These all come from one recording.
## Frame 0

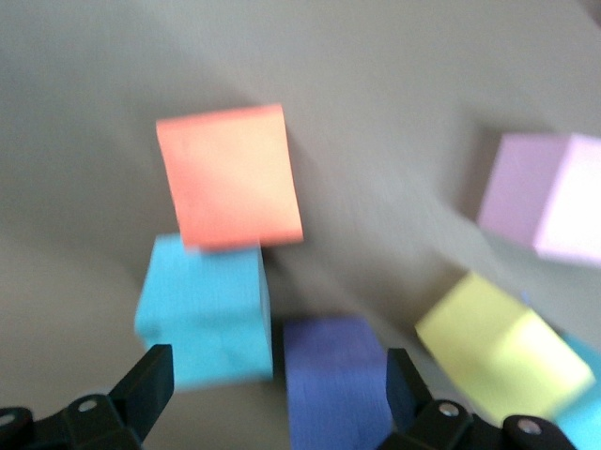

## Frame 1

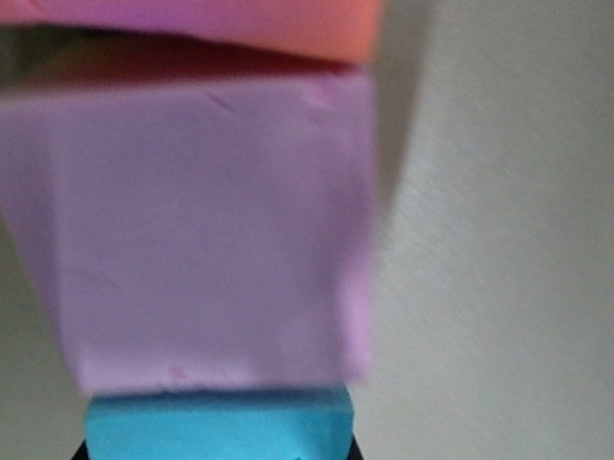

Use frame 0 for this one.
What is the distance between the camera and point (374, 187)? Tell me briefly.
About 241 mm from the camera.
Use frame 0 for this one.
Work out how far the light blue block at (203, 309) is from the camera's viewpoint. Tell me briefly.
Approximately 180 mm.
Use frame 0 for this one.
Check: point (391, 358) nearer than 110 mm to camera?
no
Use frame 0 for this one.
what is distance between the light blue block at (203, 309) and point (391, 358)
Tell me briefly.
I get 93 mm.
